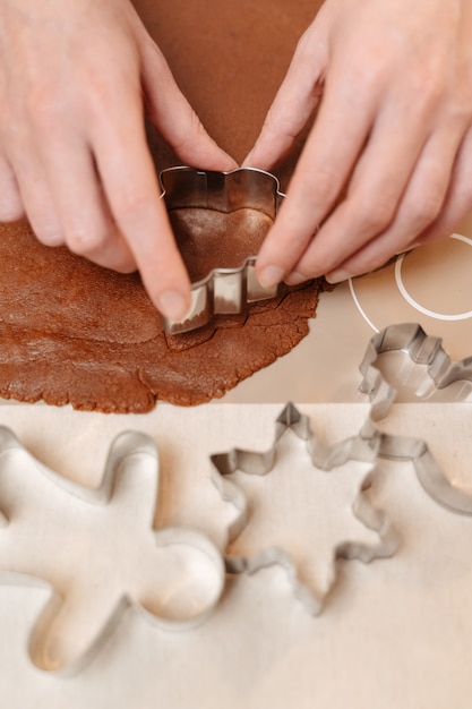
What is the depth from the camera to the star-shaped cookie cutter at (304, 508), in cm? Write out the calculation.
Opposite edges: (306, 415), (306, 609)
Physical span across the line of sight ≈ 7.4 cm
Span in pixels = 609 − 415 = 194 px
Focal length ≈ 1350 px
Distance = focal length × physical span ÷ span in pixels = 1350 × 7.4 ÷ 194 = 51.5 cm
